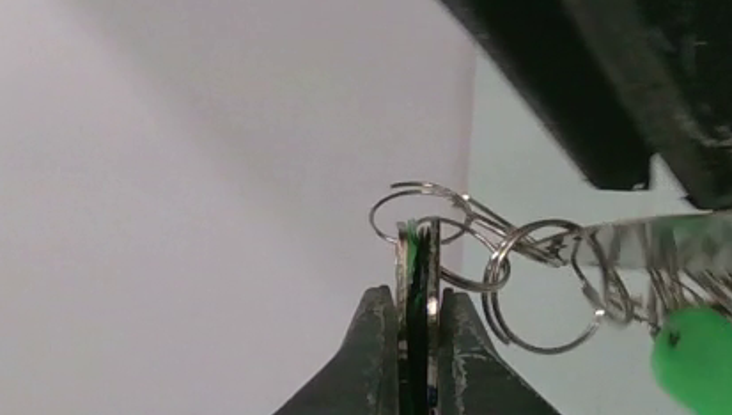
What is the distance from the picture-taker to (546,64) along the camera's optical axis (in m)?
0.131

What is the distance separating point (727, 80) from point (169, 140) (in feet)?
2.041

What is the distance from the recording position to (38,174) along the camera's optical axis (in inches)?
25.72

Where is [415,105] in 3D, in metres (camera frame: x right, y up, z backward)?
(0.052, 0.104, -0.776)

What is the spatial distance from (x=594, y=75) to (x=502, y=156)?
586 mm

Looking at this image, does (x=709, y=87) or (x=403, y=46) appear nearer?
(x=709, y=87)

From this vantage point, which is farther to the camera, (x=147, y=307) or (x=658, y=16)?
(x=147, y=307)

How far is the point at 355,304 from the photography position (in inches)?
29.00

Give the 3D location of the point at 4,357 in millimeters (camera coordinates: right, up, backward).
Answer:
(-286, -119, -632)

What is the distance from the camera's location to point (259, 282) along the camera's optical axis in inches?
27.83

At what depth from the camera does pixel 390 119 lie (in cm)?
76.5

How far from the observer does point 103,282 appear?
66.3 centimetres

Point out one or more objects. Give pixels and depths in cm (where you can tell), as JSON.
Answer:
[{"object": "flat green-and-silver key", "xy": [417, 289], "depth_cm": 13.1}, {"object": "green tag", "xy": [727, 376]}]

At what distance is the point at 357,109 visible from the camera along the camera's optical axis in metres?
0.754

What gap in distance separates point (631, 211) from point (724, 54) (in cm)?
43.3

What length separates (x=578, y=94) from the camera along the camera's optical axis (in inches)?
5.27

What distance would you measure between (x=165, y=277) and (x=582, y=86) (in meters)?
0.593
